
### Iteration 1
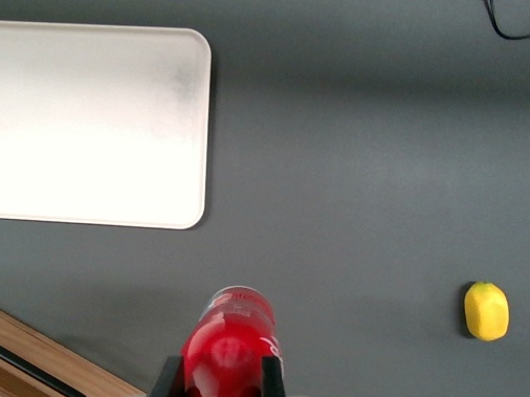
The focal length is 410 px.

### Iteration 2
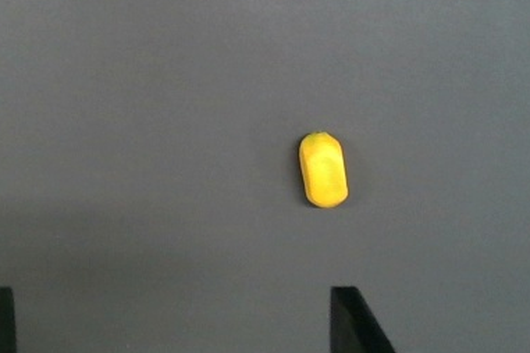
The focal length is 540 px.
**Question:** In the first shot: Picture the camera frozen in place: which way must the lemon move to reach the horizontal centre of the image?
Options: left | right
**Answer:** left

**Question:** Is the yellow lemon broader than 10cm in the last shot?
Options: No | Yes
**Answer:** No

